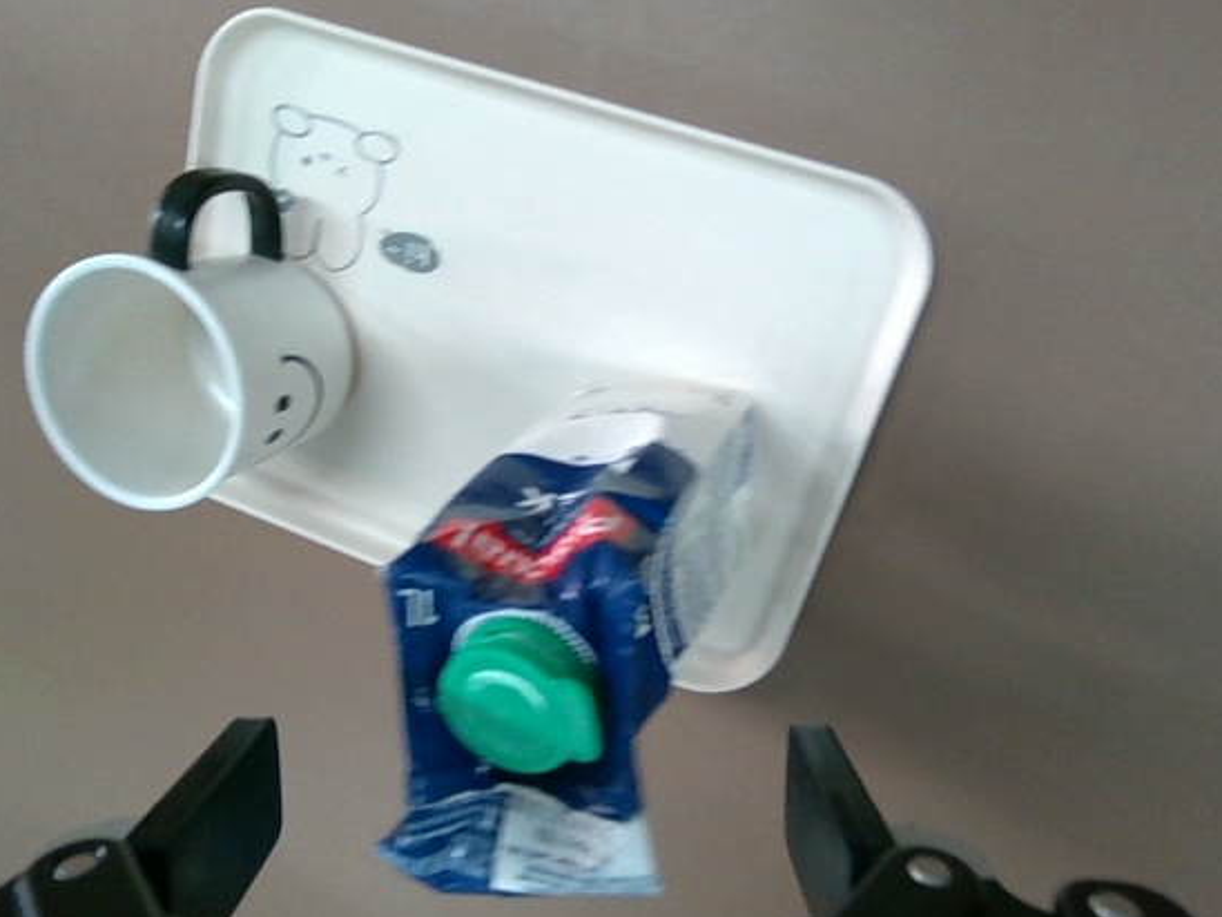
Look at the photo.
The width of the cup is 120 millimetres.
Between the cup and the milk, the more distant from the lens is the cup.
